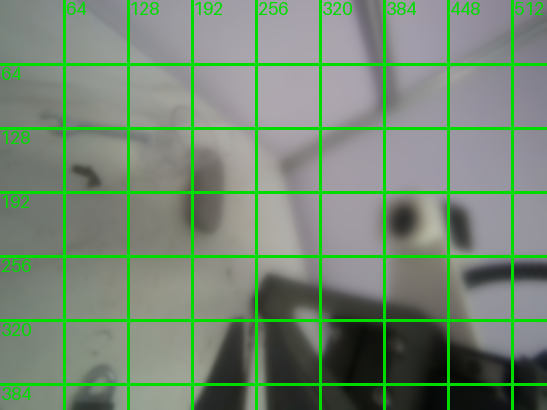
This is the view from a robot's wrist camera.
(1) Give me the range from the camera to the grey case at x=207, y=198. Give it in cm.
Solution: 37.1
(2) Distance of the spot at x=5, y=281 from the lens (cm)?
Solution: 17.5
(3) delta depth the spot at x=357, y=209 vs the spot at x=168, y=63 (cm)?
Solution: 26.7
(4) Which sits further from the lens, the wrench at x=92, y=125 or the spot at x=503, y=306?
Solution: spot at x=503, y=306
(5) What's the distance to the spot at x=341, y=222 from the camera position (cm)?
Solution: 74.0
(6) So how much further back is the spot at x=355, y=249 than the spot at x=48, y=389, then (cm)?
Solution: 52.8
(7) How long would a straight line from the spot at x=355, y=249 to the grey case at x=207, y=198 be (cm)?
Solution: 50.0
